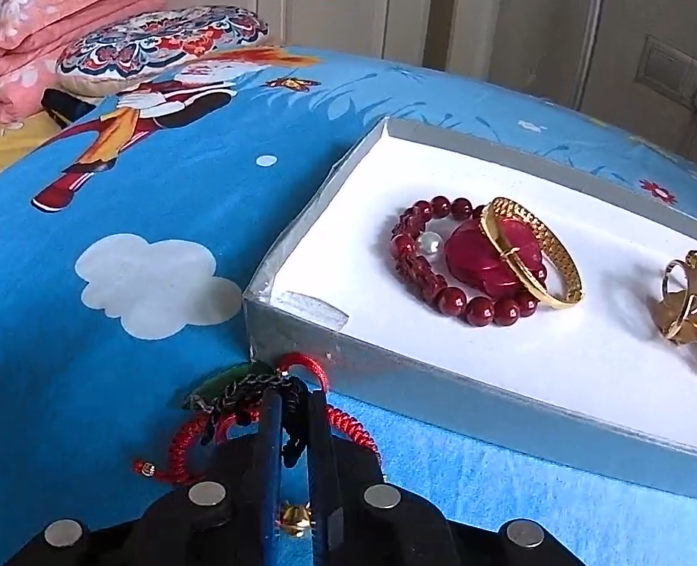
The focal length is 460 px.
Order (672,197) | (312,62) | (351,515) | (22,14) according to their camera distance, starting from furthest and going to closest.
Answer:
(22,14) → (312,62) → (672,197) → (351,515)

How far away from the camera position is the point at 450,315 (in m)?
0.185

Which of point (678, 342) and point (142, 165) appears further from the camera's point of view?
point (142, 165)

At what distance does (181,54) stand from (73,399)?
578 mm

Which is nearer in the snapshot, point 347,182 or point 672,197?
point 347,182

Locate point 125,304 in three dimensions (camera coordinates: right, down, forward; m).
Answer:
(-0.093, 0.009, 0.176)

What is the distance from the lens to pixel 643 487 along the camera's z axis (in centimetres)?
13.4

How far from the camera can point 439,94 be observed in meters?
0.388

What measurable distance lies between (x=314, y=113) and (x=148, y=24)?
57.0cm

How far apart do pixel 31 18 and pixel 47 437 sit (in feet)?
3.217

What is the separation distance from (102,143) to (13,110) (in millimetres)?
737

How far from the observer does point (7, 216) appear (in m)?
0.217

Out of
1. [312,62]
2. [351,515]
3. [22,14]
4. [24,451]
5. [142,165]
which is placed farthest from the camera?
[22,14]

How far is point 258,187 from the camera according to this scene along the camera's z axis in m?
0.251

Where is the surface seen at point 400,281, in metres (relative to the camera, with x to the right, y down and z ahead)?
(0.022, -0.001, 0.197)

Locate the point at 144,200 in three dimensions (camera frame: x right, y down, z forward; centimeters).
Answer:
(-11.2, -4.7, 23.4)

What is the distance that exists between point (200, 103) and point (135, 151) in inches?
3.27

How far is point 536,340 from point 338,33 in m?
0.836

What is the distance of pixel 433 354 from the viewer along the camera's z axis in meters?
0.170

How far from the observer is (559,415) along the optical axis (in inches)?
4.77

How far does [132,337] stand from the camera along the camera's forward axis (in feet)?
0.539

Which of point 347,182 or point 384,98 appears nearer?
point 347,182

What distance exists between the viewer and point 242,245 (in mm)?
211
